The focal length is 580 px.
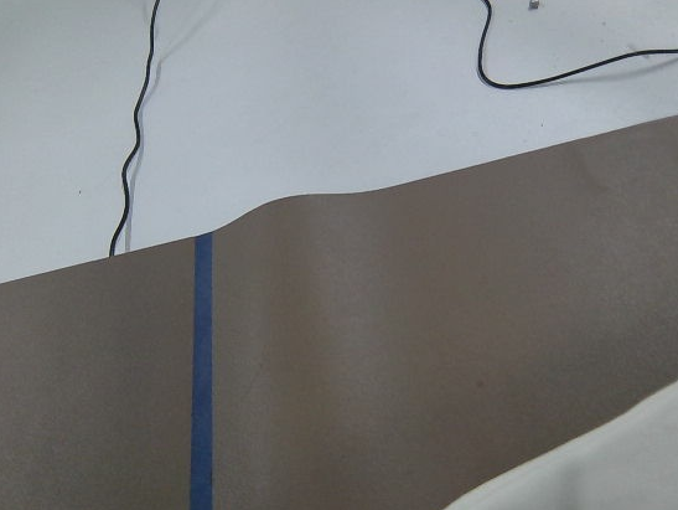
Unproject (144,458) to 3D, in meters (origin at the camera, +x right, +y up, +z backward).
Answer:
(-0.085, -0.089, -0.251)

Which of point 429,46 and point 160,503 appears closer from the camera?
point 160,503

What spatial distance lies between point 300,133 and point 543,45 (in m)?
0.23

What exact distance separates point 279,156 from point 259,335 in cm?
26.0

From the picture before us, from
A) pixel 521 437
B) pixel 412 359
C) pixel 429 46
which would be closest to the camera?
pixel 521 437

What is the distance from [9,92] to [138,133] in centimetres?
21.3

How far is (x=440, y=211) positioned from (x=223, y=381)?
13.4 cm

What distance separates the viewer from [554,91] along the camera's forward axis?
1.565ft

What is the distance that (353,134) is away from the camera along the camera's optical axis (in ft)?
1.64

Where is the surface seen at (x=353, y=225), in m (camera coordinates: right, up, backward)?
(0.008, 0.015, -0.299)

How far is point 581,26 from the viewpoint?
0.52 metres

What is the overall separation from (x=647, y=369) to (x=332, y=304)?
13.6 centimetres

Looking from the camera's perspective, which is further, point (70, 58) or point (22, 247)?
point (70, 58)

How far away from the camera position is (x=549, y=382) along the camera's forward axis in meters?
0.23

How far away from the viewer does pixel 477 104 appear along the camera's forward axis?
1.600 ft

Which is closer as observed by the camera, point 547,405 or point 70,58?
point 547,405

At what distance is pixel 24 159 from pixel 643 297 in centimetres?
57.0

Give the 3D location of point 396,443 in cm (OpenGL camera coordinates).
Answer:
(2.3, -7.6, -22.9)

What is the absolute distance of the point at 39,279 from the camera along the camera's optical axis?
32.8 centimetres

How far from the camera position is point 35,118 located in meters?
0.62

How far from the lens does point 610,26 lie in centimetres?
50.8

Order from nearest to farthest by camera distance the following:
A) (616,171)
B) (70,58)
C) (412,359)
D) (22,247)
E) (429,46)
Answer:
(412,359)
(616,171)
(22,247)
(429,46)
(70,58)

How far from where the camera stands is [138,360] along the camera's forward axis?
0.923ft
